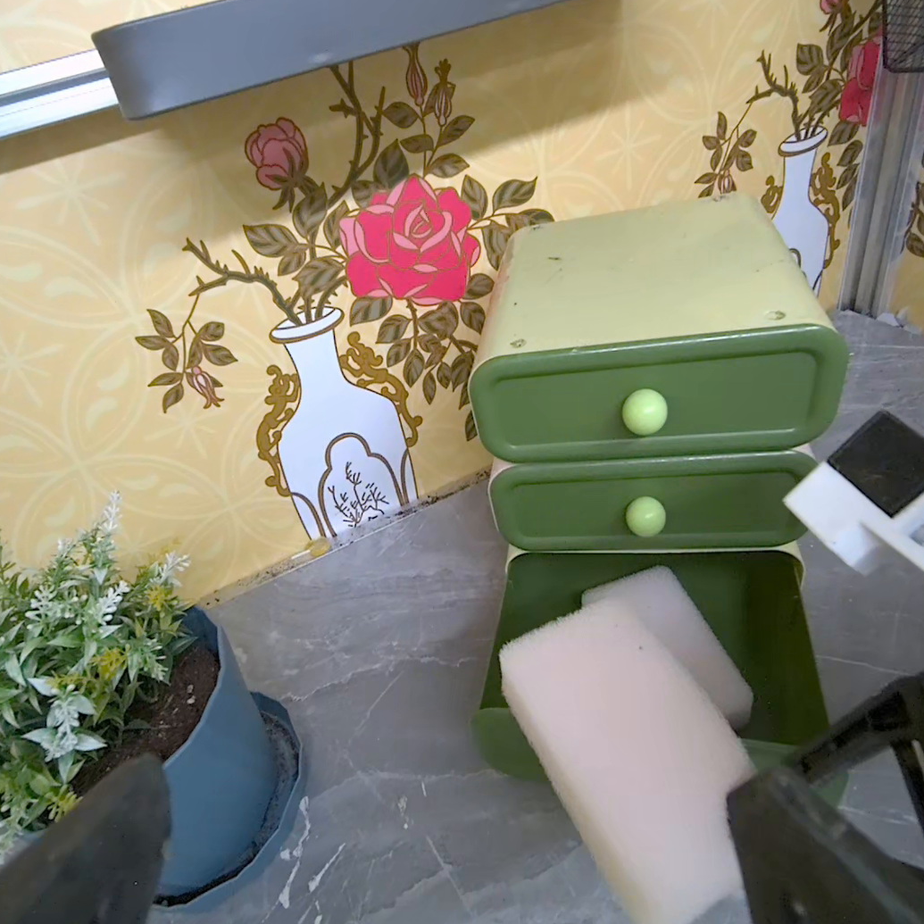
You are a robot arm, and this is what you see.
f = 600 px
Operator: Would moving the potted plant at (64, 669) rightward in the camera view bring it horizontally closer to the round light green knob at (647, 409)?
(A) no
(B) yes
Robot: (B)
Operator: Drawing a vertical divider line midway between the potted plant and the round light green knob, which side of it is the potted plant on, right or left?
(A) right
(B) left
Robot: (B)
Operator: If you covered the left half of this photo with your hand, would most of the pale pink sponge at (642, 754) still be visible?
(A) no
(B) yes
Robot: (B)
Operator: Would a small pan to the left move the pale pink sponge closer to the edge of the picture?
(A) no
(B) yes
Robot: (B)
